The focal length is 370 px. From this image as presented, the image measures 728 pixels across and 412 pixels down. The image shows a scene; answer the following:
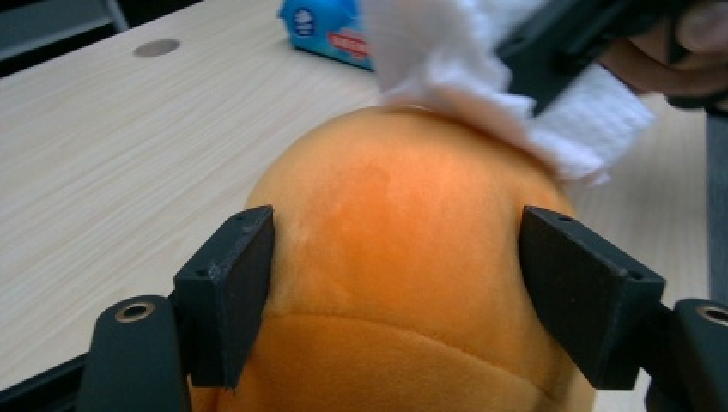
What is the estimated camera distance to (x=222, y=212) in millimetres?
230

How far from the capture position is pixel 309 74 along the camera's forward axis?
13.85 inches

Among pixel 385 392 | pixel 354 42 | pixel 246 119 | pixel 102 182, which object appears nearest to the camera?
pixel 385 392

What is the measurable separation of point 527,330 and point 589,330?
0.043 ft

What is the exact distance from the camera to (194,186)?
0.814ft

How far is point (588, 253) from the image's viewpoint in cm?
7.1

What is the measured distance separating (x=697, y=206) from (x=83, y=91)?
0.494 m

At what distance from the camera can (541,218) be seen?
84 mm

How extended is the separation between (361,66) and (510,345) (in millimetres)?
317

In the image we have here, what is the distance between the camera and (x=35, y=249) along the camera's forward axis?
0.706ft

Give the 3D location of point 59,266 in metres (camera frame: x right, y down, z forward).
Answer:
(-0.169, 0.034, 0.206)

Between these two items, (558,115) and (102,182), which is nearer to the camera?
(558,115)

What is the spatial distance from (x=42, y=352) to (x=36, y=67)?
1.201 ft

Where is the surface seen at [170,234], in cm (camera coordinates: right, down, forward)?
(-11.3, 1.7, 21.9)

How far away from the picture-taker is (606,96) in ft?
0.340

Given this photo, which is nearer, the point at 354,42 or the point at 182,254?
the point at 182,254

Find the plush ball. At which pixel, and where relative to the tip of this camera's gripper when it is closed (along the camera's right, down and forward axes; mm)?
(404, 258), offset (-2, 5, -33)

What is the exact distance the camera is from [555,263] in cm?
7.9
